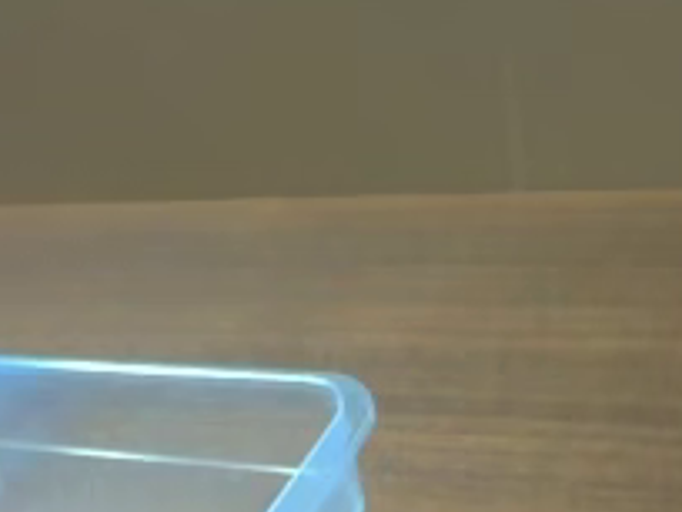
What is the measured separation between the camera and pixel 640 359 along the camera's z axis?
0.471m

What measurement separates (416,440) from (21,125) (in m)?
0.459

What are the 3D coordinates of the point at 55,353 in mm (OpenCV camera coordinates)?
(-144, 50, 607)

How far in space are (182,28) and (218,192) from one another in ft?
0.374

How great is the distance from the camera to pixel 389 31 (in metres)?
0.653

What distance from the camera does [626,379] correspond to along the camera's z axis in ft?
1.500

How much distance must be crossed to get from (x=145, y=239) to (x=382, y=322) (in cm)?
22.5

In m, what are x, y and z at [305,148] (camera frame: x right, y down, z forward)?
(-0.019, -0.069, 0.717)

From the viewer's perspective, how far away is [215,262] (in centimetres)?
66.7

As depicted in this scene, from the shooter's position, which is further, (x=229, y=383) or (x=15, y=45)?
(x=15, y=45)

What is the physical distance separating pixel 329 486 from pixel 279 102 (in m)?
0.447

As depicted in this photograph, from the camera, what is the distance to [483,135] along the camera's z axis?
2.166 ft

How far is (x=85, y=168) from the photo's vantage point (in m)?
0.802

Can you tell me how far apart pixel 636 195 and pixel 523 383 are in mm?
200

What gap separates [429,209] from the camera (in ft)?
2.202

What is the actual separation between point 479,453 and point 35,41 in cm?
47.0

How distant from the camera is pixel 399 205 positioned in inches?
27.06

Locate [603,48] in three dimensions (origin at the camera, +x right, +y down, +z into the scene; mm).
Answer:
(150, -118, 602)

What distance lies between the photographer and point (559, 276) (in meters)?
0.557
